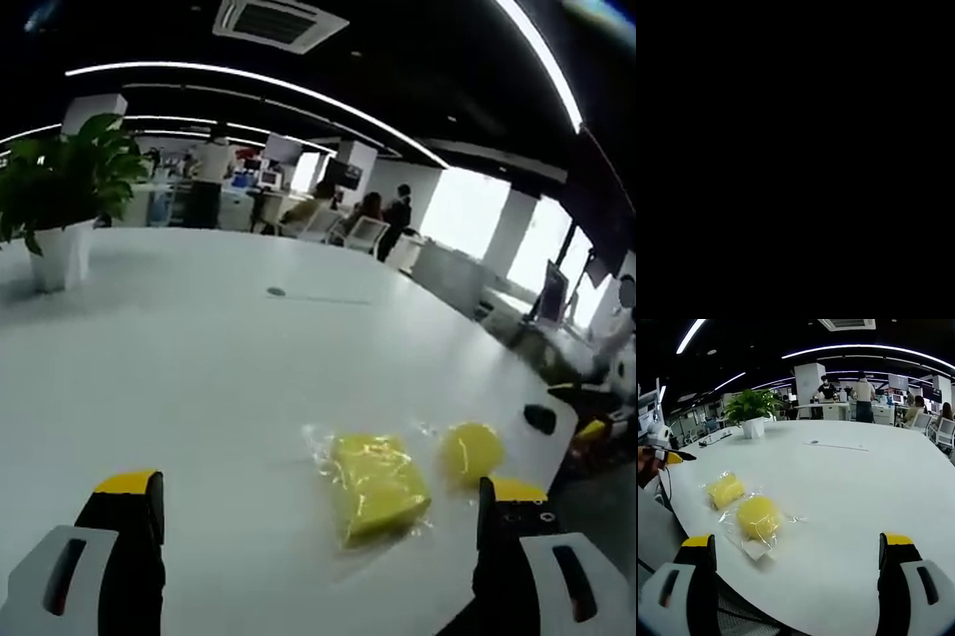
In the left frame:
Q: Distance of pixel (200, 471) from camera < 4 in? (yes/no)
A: no
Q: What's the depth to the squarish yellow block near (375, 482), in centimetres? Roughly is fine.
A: approximately 19 cm
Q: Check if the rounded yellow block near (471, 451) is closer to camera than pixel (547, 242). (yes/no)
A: yes
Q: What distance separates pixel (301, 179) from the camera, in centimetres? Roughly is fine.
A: approximately 650 cm
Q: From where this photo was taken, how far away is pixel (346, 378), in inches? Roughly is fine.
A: approximately 15 in
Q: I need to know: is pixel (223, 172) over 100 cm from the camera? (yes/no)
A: yes
